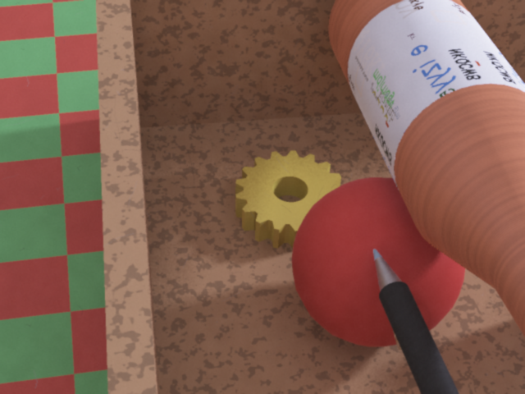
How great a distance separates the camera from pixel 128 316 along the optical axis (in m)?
0.289

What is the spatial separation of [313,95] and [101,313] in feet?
0.525

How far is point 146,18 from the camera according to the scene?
1.518 ft

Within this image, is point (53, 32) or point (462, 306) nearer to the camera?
point (462, 306)

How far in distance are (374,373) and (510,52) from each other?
7.51 inches

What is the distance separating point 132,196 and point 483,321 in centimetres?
18.8

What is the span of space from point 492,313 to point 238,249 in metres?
0.117

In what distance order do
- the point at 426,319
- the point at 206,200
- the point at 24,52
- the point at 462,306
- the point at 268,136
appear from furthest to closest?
the point at 24,52
the point at 268,136
the point at 206,200
the point at 462,306
the point at 426,319

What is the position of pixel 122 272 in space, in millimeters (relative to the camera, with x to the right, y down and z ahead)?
(-42, 23, 300)

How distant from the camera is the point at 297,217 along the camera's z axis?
0.456 m

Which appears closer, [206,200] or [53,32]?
[206,200]

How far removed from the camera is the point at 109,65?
36.5 cm

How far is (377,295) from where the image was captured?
379mm

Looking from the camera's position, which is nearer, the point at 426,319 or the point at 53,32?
the point at 426,319

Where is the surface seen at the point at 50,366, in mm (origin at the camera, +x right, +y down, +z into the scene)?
(-89, 71, 417)

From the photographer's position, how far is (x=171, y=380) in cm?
41.1

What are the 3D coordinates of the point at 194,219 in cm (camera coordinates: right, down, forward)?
(-3.2, 1.1, 47.1)

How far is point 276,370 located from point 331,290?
0.052 m

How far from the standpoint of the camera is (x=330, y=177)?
0.474m

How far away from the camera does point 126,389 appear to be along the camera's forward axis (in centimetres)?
27.2

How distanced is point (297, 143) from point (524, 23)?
0.127 m

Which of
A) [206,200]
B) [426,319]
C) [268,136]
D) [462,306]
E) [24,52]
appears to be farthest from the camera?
[24,52]

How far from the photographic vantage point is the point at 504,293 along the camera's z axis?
0.307 meters
